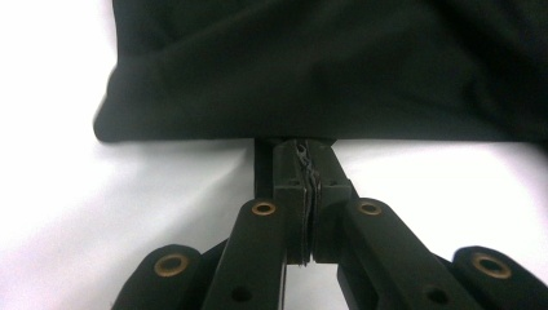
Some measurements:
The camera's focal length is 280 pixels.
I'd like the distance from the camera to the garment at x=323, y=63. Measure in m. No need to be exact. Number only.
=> 0.13
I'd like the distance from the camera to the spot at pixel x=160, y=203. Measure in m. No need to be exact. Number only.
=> 0.12
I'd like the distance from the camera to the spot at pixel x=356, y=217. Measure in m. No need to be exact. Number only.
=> 0.07
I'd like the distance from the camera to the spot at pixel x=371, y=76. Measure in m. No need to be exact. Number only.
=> 0.13
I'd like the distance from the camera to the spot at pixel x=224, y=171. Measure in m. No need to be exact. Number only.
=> 0.11
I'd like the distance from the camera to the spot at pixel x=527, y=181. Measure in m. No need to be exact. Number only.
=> 0.13
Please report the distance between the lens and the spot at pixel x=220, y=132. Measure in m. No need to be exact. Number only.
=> 0.11
